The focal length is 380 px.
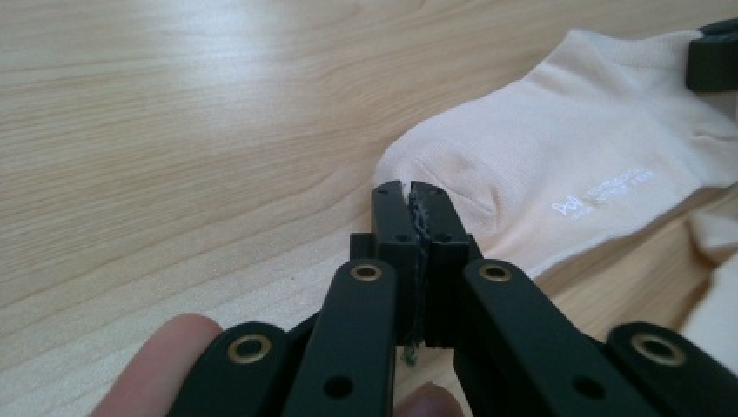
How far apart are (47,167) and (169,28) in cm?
8.1

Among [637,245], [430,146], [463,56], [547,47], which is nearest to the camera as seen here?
[430,146]

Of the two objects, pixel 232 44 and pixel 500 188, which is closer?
pixel 500 188

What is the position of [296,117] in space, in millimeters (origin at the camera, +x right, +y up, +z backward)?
(-29, 36, -149)

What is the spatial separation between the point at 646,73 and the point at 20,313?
9.93 inches

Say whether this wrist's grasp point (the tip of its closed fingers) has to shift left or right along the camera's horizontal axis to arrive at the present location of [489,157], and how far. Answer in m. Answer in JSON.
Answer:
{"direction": "right", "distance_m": 0.032}

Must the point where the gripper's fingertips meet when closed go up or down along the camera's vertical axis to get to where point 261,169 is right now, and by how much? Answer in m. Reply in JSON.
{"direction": "up", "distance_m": 0.021}

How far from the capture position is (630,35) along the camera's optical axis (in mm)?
242

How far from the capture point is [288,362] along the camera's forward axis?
6.0 cm

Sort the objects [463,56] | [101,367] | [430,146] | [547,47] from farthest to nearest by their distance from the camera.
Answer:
[547,47], [463,56], [430,146], [101,367]

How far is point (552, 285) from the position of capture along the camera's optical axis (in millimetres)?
119

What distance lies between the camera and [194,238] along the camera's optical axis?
0.115m

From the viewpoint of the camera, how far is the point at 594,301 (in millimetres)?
130

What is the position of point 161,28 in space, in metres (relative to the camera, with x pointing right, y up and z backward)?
(-0.090, 0.078, -0.162)

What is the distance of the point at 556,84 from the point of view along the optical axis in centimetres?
17.3

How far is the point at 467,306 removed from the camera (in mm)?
72

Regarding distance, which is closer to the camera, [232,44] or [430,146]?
[430,146]

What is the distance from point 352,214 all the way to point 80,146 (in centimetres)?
9.3

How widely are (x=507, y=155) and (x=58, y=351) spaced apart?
0.474 ft

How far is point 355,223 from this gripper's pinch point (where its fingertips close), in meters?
0.021

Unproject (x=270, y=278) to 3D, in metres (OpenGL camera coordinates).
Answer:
(-0.029, -0.021, -0.113)

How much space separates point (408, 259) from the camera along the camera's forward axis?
81mm

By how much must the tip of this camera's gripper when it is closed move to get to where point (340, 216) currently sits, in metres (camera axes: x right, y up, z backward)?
(-0.019, 0.005, -0.015)

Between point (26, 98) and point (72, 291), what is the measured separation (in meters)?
0.078

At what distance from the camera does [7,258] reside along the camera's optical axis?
0.335ft

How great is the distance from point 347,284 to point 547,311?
3.5cm

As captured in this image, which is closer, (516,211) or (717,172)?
(516,211)
